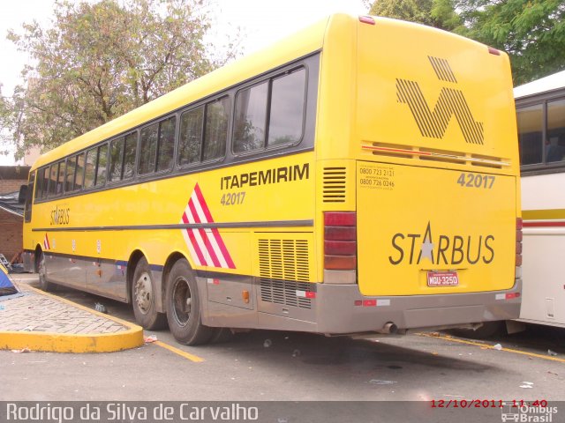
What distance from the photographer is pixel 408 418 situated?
195 inches

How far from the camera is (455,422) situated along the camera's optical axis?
4875 mm

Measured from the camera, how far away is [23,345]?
7379mm

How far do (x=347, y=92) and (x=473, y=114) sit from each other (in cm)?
170

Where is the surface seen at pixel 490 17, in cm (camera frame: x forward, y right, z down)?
(1412, 488, -457)

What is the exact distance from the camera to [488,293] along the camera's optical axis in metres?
6.24

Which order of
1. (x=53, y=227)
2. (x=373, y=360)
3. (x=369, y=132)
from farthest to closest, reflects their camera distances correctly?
(x=53, y=227) > (x=373, y=360) > (x=369, y=132)

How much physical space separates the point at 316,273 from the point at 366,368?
1.82 metres

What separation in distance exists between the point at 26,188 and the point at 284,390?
13328 millimetres

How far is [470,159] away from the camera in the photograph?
632cm

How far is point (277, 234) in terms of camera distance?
5969mm

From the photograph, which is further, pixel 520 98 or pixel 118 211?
pixel 118 211

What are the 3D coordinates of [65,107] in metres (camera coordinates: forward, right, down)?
(20.05, -7.23, -3.46)

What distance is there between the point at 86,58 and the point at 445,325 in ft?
54.3

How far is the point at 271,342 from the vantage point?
8211mm

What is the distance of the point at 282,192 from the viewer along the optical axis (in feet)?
19.4

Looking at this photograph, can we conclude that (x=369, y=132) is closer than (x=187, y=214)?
Yes

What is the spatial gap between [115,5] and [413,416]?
1781 cm

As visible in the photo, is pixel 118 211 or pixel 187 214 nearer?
pixel 187 214

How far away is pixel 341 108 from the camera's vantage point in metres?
5.50

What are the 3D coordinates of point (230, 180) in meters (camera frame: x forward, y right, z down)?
(6.82, -0.59, -0.36)

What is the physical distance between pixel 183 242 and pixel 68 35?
46.9 ft

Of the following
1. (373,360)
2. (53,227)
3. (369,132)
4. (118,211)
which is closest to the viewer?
(369,132)
